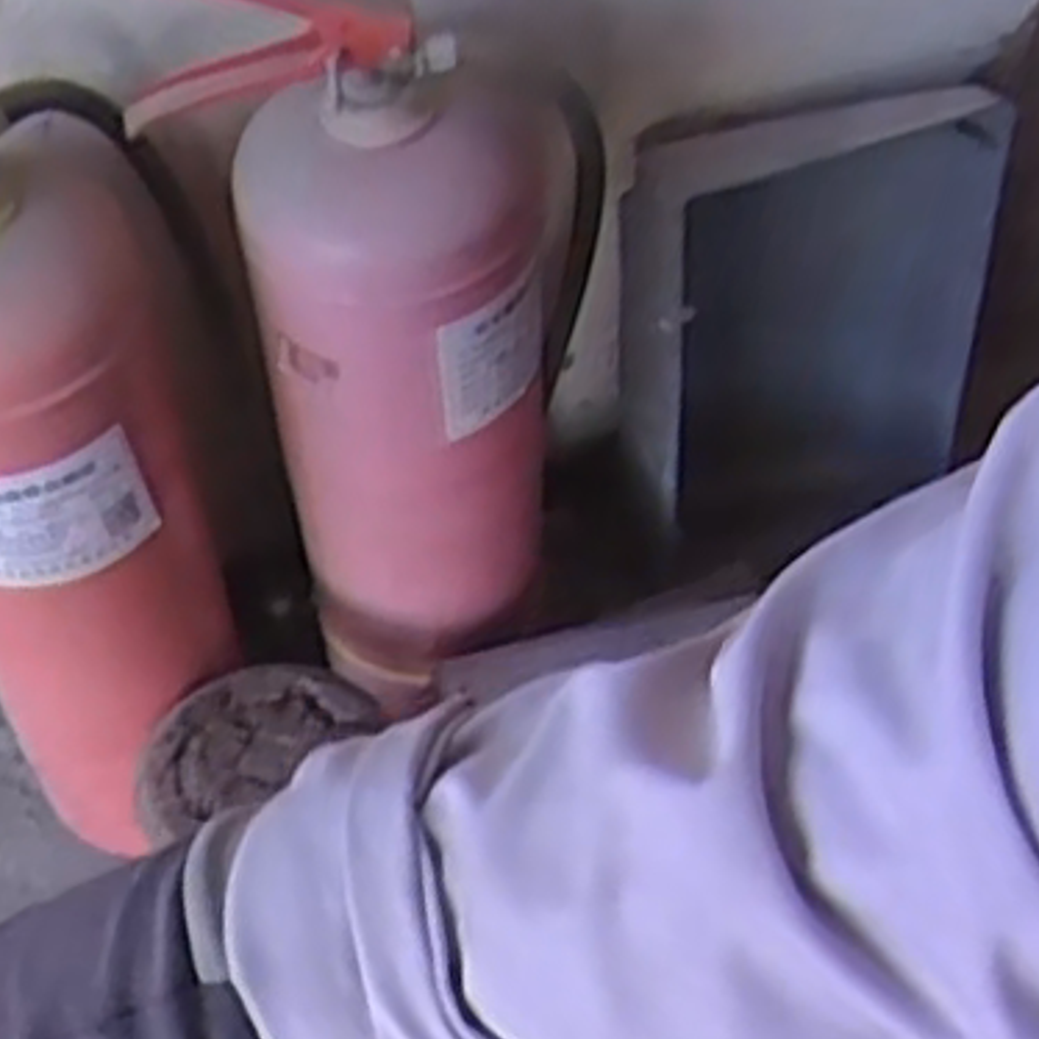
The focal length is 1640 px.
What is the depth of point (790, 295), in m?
0.853
